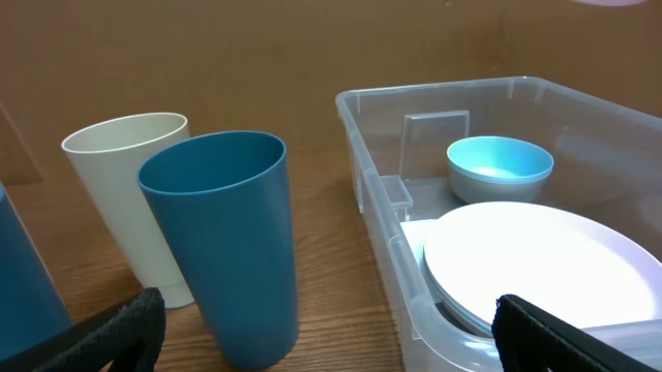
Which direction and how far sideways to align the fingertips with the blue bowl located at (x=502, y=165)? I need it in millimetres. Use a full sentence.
The lateral move that lines the hand up with the blue bowl is 221 millimetres to the right.
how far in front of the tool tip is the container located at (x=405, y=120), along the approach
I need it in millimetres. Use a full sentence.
The approach-axis offset between the TCP and the container located at (x=405, y=120) is 380 millimetres.
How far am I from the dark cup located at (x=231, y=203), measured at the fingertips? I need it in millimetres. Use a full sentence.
Measured from the fingertips, the dark cup located at (x=231, y=203) is 98 millimetres away.
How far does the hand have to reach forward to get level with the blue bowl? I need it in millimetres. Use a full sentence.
Projected onto the approach axis, the distance from the fingertips to the blue bowl comes to 333 millimetres.
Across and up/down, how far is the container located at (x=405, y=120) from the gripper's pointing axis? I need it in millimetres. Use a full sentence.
The gripper should go 99 millimetres to the right and 47 millimetres down.
